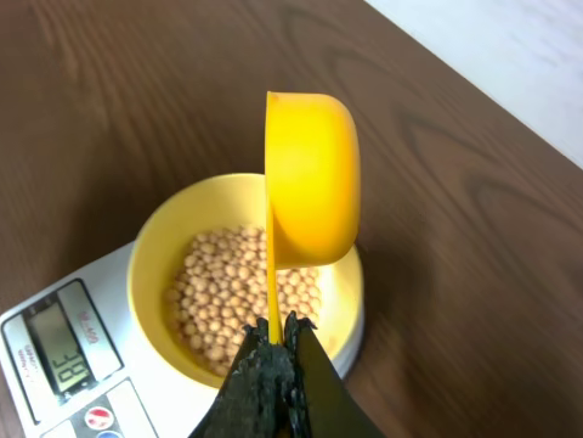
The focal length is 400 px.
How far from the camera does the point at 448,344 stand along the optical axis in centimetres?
28.2

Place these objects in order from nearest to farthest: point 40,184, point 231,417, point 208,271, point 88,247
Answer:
point 231,417, point 208,271, point 88,247, point 40,184

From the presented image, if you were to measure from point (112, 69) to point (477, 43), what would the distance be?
0.365m

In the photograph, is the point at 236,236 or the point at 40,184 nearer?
the point at 236,236

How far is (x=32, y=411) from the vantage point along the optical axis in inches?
8.38

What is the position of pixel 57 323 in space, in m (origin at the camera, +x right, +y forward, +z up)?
(-0.145, 0.235, -0.064)

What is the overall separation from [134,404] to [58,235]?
142 mm

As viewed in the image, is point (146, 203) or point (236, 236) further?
point (146, 203)

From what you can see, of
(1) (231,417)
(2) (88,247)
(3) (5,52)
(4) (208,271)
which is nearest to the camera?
(1) (231,417)

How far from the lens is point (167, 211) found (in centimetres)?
21.3

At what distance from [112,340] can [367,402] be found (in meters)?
0.165

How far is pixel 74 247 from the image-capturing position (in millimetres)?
280

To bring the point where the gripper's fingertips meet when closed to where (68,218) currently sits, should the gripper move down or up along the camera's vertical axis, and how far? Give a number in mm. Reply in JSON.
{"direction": "up", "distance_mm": 35}

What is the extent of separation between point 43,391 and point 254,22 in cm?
40.2

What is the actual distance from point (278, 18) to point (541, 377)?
42.0cm

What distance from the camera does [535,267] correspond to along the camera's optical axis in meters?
0.325

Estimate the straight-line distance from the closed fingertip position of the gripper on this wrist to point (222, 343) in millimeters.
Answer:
127

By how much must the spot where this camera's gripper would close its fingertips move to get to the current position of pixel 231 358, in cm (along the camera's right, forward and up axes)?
(-2.7, 11.8, -4.1)

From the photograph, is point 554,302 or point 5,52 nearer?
point 554,302

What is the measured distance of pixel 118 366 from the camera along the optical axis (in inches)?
8.86

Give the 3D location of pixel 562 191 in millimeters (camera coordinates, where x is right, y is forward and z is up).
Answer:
(245, 370, 25)

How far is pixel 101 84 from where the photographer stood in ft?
1.191

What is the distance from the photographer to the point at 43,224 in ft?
0.936

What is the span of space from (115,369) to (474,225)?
0.290 meters

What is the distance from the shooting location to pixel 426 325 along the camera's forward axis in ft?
0.943

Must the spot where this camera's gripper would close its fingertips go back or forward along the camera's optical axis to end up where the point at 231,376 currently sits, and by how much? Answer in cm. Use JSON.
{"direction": "back", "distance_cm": 2.0}

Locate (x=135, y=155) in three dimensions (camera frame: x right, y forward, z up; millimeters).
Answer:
(-133, 327, 54)
